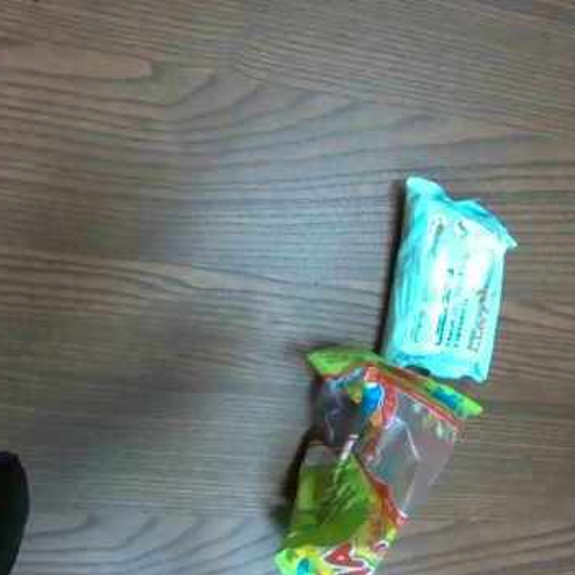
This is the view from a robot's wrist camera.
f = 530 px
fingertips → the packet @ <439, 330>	10.3in
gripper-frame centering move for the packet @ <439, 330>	right 3.6in / down 3.8in
